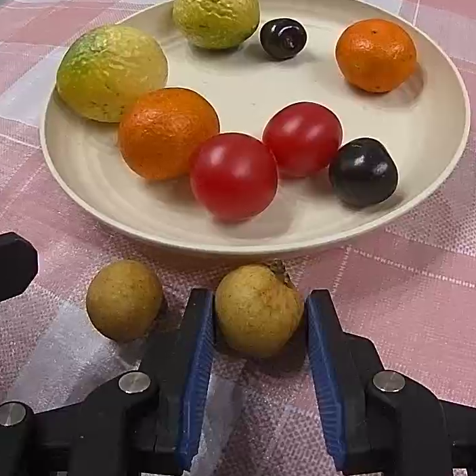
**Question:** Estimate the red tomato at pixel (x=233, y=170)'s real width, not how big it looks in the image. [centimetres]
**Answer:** 3.0cm.

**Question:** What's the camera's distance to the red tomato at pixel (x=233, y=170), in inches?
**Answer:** 5.4in.

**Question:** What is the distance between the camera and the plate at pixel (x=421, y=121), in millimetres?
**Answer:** 183mm.

